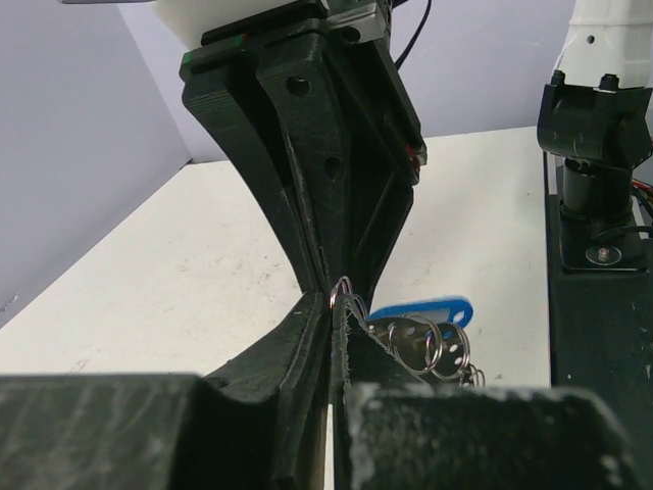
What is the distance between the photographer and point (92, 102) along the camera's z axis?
32.00 inches

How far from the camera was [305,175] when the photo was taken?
0.17 meters

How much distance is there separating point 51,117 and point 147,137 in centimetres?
20.0

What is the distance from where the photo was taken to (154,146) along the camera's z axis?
0.94m

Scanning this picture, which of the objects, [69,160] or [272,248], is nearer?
[272,248]

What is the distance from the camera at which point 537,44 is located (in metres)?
0.65

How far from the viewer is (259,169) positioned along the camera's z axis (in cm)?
17.0

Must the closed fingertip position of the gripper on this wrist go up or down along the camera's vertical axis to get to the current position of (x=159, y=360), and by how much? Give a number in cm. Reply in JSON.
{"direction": "down", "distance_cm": 10.7}

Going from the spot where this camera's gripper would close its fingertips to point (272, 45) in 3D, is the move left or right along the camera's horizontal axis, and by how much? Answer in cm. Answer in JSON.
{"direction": "left", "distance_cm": 1.9}

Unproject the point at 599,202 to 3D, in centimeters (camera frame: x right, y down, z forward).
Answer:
(27.4, -4.2, 42.9)

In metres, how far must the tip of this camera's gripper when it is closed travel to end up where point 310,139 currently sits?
0.06

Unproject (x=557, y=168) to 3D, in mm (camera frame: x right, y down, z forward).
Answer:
(293, -96, 546)

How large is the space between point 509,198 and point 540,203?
38mm

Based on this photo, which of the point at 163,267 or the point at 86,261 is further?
the point at 86,261

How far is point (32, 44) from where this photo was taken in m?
0.71

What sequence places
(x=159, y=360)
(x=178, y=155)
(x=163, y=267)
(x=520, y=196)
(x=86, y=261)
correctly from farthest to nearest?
(x=178, y=155)
(x=86, y=261)
(x=163, y=267)
(x=520, y=196)
(x=159, y=360)

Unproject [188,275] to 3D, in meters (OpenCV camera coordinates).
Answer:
(-0.187, 0.041, 0.608)

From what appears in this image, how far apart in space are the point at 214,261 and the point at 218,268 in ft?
0.07

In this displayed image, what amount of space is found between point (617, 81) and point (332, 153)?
32.3 cm

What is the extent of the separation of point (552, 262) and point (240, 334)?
0.33 metres

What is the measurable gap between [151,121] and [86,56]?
0.551ft

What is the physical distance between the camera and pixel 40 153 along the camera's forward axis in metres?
0.73

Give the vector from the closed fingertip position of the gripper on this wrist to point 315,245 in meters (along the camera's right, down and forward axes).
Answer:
(-0.006, -0.019, 0.026)

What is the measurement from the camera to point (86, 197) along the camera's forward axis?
0.81 metres

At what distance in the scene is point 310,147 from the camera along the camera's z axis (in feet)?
0.52

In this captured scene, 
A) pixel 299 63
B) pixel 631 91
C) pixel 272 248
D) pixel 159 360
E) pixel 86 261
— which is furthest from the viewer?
pixel 86 261
